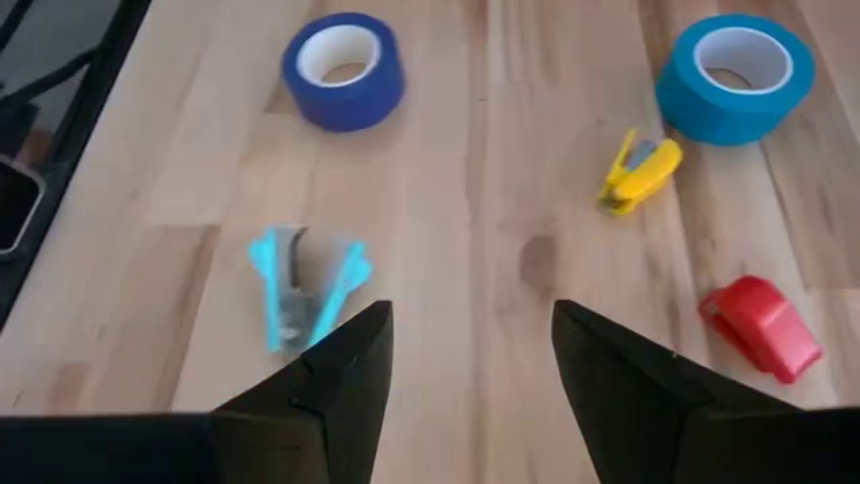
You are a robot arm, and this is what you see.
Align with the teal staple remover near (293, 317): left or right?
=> left
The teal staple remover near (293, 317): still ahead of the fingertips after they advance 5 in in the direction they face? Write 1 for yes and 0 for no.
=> 0
